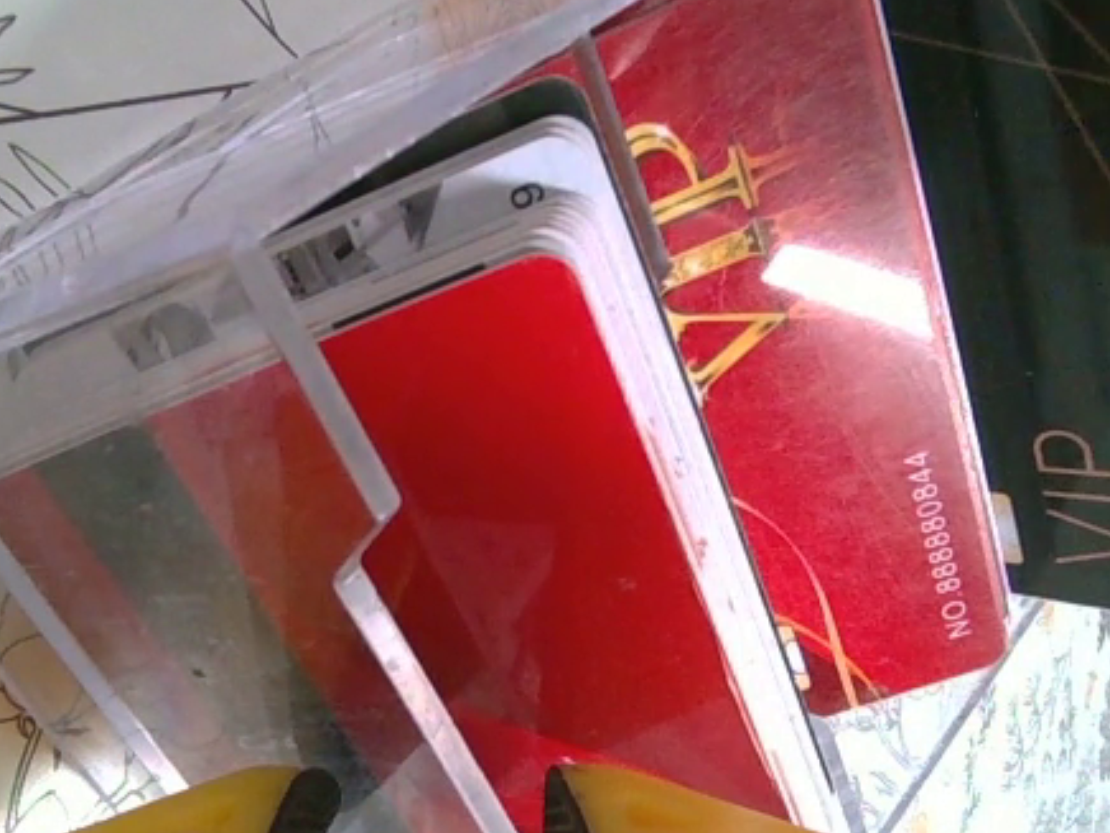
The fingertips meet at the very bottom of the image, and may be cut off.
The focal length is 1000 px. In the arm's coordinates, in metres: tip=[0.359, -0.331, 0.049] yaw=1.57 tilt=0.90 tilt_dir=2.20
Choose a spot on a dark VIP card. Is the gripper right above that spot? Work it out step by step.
Dark VIP card: at (1090, 215)
Where the gripper would land: (430, 808)
Error right in the image ≈ 0.039 m
Error up in the image ≈ 0.054 m
Image right, in the arm's axes = (cos(yaw), sin(yaw)) = (cos(1.57), sin(1.57)) = (0.001, 1.000)
Image up, in the arm's axes = (-sin(yaw), cos(yaw)) = (-1.000, 0.001)
Move = error right × image right + error up × image up = 0.039 × (0.001, 1.000) + 0.054 × (-1.000, 0.001) = (-0.054, 0.039) m
New position = tip + move = (0.359, -0.331) + (-0.054, 0.039) = (0.305, -0.292) m
Distance to move = √((-0.054)² + 0.039²) = 0.067 m
Lined up (within 0.02 m)? 0.067 ≥ 0.02, so no
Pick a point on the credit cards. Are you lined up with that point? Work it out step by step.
Credit cards: at (607, 520)
Where the gripper would land: (430, 808)
Error right in the image ≈ 0.003 m
Error up in the image ≈ 0.027 m
Image right, in the arm's axes = (cos(yaw), sin(yaw)) = (cos(1.57), sin(1.57)) = (0.001, 1.000)
Image up, in the arm's axes = (-sin(yaw), cos(yaw)) = (-1.000, 0.001)
Move = error right × image right + error up × image up = 0.003 × (0.001, 1.000) + 0.027 × (-1.000, 0.001) = (-0.027, 0.003) m
New position = tip + move = (0.359, -0.331) + (-0.027, 0.003) = (0.332, -0.328) m
Distance to move = √((-0.027)² + 0.003²) = 0.027 m
Lined up (within 0.02 m)? 0.027 ≥ 0.02, so no
